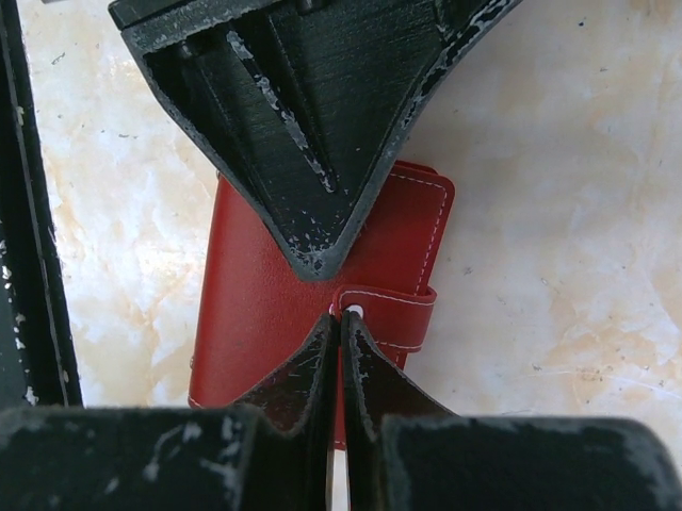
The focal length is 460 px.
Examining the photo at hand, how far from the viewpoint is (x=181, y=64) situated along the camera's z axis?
0.103 m

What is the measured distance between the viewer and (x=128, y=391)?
0.191 meters

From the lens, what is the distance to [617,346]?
0.177m

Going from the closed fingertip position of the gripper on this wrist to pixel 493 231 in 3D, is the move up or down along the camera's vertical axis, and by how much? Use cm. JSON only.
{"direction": "up", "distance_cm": 3.0}

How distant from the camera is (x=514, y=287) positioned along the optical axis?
172 millimetres

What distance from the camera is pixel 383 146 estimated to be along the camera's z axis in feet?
0.348

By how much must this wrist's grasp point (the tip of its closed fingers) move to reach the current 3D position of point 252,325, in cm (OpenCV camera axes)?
(-3.0, 0.2, 1.0)

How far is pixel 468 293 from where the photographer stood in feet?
0.570

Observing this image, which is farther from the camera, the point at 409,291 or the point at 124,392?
the point at 124,392

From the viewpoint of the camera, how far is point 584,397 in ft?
0.602

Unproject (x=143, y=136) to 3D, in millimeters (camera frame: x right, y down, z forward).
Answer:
(-69, -42, 163)

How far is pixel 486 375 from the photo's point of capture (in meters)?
0.183

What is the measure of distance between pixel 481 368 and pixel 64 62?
0.188 m

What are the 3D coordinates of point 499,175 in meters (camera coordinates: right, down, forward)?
(0.056, -0.028, 0.161)

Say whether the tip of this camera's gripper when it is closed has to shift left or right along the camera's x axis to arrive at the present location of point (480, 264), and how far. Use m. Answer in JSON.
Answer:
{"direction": "right", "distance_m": 0.052}

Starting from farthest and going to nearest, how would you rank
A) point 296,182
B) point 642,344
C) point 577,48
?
1. point 642,344
2. point 577,48
3. point 296,182

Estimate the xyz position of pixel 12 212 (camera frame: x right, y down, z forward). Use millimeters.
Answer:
(-123, -16, 174)

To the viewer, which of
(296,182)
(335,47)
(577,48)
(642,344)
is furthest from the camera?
(642,344)

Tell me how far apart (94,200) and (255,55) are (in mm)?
108

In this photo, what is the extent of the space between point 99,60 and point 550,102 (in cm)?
15.4

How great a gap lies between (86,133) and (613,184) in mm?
187

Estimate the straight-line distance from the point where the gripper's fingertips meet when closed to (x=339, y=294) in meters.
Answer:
0.009

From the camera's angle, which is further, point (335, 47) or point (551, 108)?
point (551, 108)

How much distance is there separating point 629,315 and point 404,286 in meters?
0.094

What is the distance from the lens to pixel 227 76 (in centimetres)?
10.5

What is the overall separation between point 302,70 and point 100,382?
0.158 m

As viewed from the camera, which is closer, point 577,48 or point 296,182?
point 296,182
